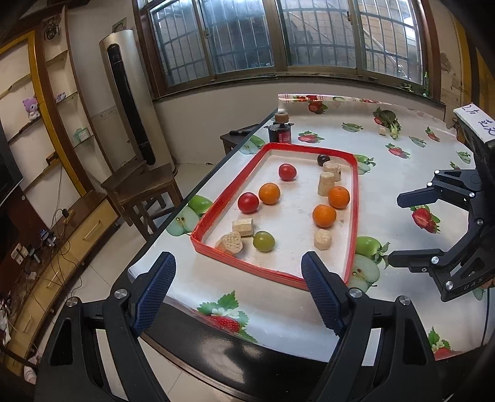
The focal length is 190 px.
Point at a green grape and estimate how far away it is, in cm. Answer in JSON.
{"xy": [263, 240], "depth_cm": 23.2}
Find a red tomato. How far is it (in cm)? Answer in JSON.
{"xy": [248, 203], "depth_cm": 28.9}
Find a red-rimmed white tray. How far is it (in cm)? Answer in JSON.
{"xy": [287, 219], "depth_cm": 27.7}
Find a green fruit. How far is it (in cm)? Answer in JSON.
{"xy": [186, 219], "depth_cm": 29.6}
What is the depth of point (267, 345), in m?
0.13
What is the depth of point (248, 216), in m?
0.30
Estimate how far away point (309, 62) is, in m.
1.16
